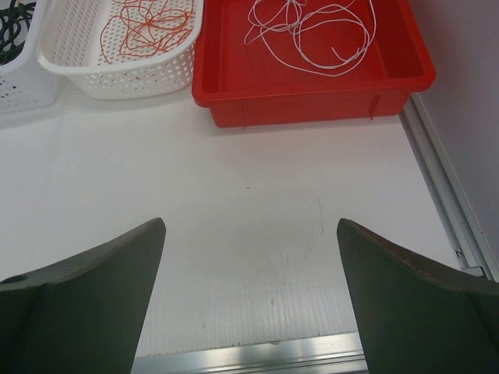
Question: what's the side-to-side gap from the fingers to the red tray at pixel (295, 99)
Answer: Right: 5.5 cm.

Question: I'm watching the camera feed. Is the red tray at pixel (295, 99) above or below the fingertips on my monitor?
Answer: Above.

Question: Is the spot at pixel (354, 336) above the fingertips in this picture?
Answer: No.

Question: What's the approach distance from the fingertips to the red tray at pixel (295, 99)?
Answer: Roughly 23.8 cm.

